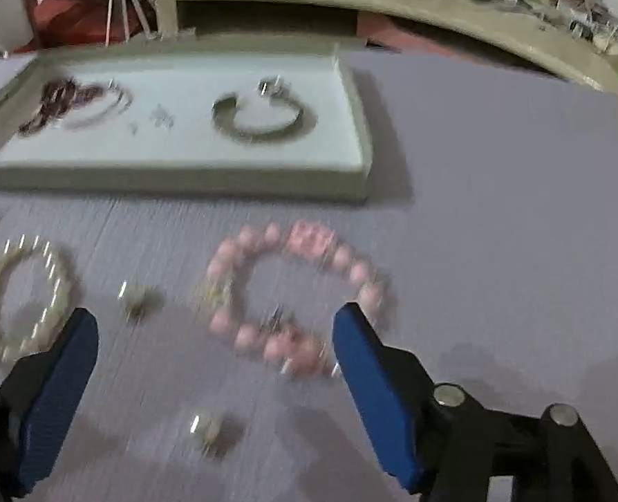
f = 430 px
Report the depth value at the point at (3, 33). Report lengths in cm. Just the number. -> 52.9
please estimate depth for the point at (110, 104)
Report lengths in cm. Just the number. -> 30.9
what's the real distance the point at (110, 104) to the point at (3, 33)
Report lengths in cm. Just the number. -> 49.2
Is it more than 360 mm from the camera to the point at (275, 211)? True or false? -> False.
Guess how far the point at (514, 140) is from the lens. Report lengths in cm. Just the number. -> 31.8
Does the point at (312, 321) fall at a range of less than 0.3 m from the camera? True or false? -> True.
